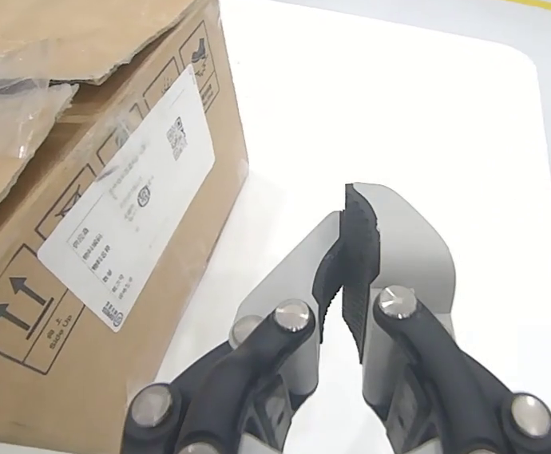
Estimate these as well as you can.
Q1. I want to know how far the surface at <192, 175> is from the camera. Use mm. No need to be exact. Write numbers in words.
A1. Two hundred sixty millimetres

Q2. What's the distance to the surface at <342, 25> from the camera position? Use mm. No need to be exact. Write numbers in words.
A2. Four hundred ninety-two millimetres

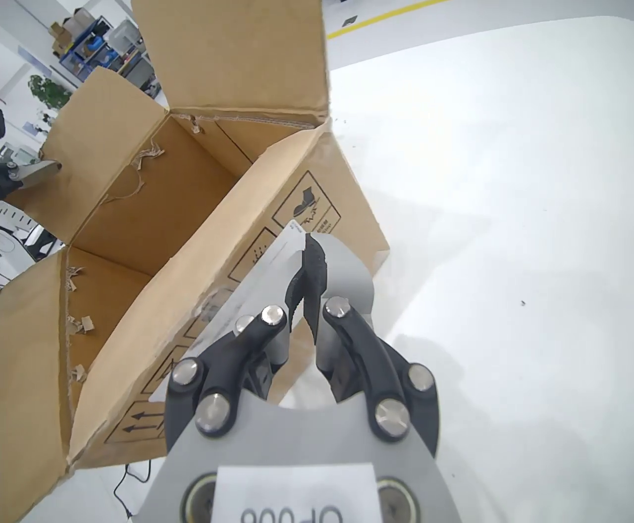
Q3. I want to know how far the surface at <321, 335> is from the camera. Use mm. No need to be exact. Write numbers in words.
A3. Eighty-five millimetres

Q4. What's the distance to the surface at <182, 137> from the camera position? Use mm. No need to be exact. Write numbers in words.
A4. Three hundred twenty-five millimetres

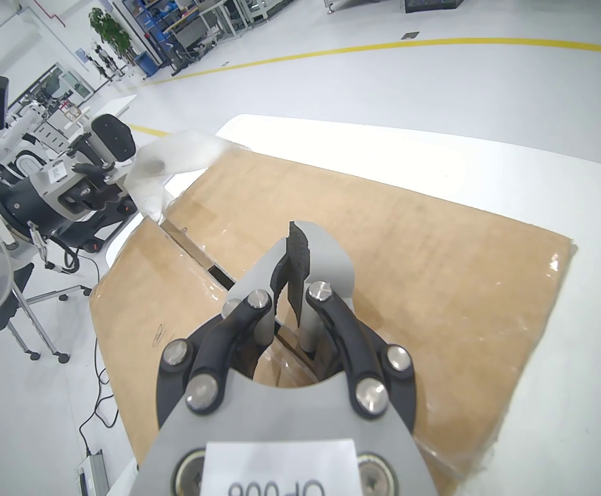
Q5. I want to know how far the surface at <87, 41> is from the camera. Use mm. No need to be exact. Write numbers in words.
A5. Four thousand fifty-one millimetres

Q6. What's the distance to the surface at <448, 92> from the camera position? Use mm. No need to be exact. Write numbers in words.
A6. One thousand two hundred forty-five millimetres

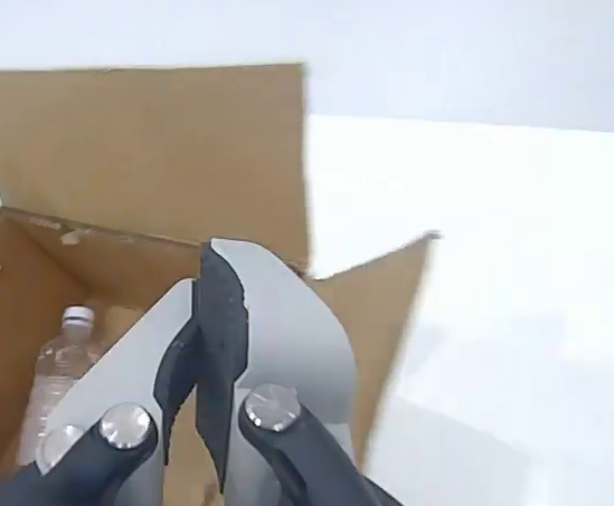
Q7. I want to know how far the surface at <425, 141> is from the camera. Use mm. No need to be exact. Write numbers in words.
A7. Five hundred fifty millimetres

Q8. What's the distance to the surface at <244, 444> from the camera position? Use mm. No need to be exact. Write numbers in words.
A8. Eighty-one millimetres

